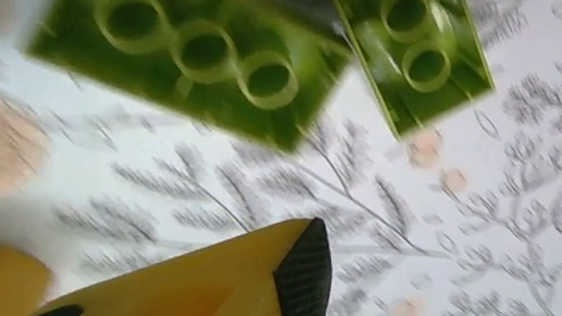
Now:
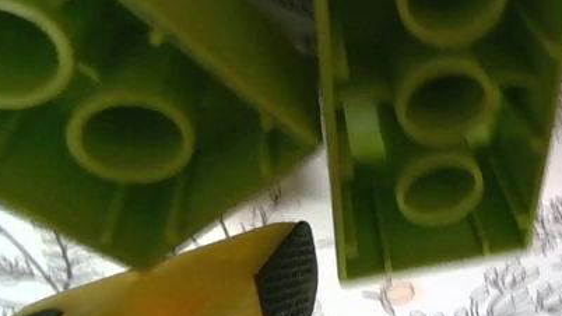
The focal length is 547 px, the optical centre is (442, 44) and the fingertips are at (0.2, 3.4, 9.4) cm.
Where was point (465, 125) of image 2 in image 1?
[422, 24]
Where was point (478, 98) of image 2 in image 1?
[423, 8]
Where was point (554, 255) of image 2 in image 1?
[545, 122]
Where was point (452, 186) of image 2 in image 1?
[433, 64]
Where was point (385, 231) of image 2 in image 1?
[408, 103]
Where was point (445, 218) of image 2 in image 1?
[437, 84]
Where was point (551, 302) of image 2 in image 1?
out of view
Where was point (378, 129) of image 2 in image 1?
[383, 50]
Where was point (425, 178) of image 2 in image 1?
[416, 61]
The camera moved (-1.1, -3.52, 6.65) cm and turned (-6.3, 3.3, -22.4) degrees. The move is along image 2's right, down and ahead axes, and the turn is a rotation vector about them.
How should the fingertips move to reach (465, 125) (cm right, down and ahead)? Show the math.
In image 1: (422, 24)
Lens distortion: small
Corrected for the turn = (422, 24) rotated by (6.3, -3.3, 22.4) degrees = (412, -48)
Shift in y = -48 - 125 = -173 px
Pixels from centre = -48 - 44 = -92 px
Depth = (focal length * move down - pixels from centre * move ahead) / shift = (547 * (-3.52) - (-92) * 6.65) / (-173) = (-1925.44 - (-611.8)) / (-173) = -1313.64 / (-173) = 7.6 cm
Right of the camera = (x - centre x) * depth / focal length = (465 - 442) * 7.6 / 547 = 0.3 cm
Down from the camera = (y - centre y) * depth / focal length = (125 - 44) * 7.6 / 547 = 1.1 cm
From the fingertips = (right, down, depth) - fingertips = (0.3, 1.1, 7.6) - (0.2, 3.4, 9.4) = (0.1, -2.3, -1.8) cm
If I closed now, would that point be between the fingertips? no
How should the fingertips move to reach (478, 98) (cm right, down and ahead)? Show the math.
In image 1: (423, 8)
Lens distortion: small
Corrected for the turn = (423, 8) rotated by (6.3, -3.3, 22.4) degrees = (419, -63)
Shift in y = -63 - 98 = -161 px
Pixels from centre = -63 - 44 = -107 px
Depth = (focal length * move down - pixels from centre * move ahead) / shift = (547 * (-3.52) - (-107) * 6.65) / (-161) = (-1925.44 - (-711.55)) / (-161) = -1213.89 / (-161) = 7.5 cm
Right of the camera = (x - centre x) * depth / focal length = (478 - 442) * 7.5 / 547 = 0.5 cm
Down from the camera = (y - centre y) * depth / focal length = (98 - 44) * 7.5 / 547 = 0.7 cm
From the fingertips = (right, down, depth) - fingertips = (0.5, 0.7, 7.5) - (0.2, 3.4, 9.4) = (0.3, -2.7, -1.9) cm
If I closed now, would that point be between the fingertips? no
